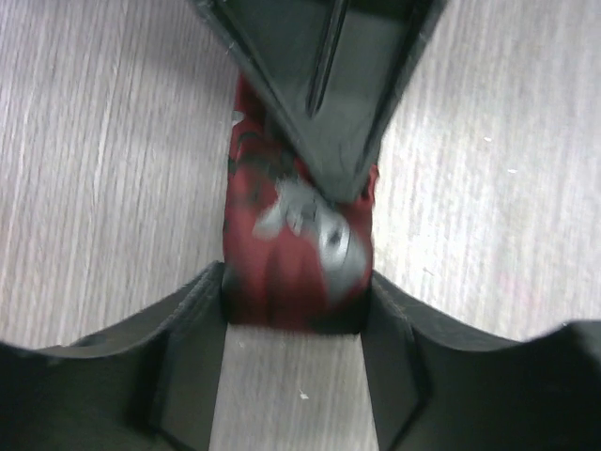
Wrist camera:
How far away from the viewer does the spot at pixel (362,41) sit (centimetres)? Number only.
10.1
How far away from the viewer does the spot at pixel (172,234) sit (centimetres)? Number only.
16.5
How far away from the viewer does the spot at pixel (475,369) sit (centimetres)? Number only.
5.1
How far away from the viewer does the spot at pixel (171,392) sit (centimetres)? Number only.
7.9
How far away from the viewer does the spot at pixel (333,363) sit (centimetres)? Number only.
16.4
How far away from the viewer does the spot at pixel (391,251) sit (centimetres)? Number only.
16.7
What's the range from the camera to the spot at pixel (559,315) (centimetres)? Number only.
16.7
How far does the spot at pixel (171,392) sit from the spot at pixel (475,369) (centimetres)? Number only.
6.2
